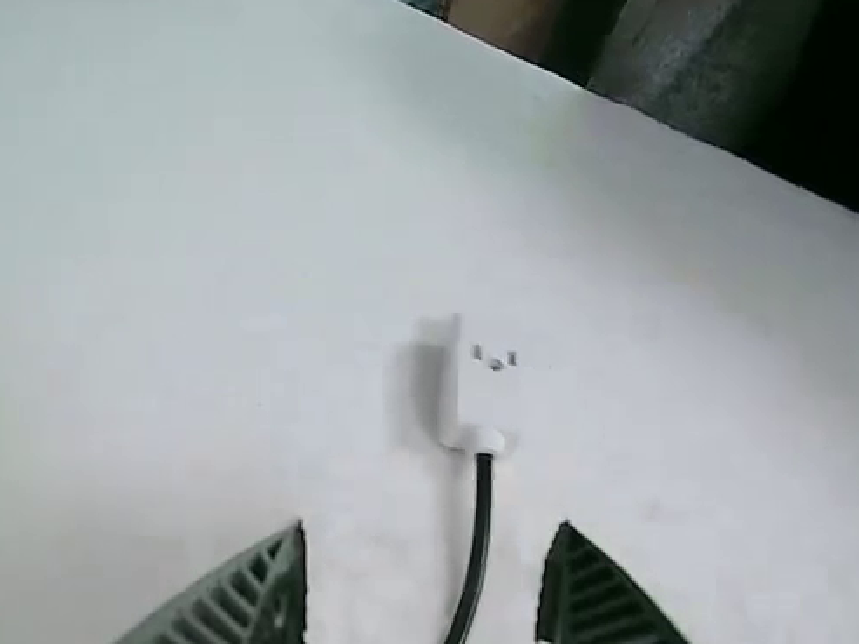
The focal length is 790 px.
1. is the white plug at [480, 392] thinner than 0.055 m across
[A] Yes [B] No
A
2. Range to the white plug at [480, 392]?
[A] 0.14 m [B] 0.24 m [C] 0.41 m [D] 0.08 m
B
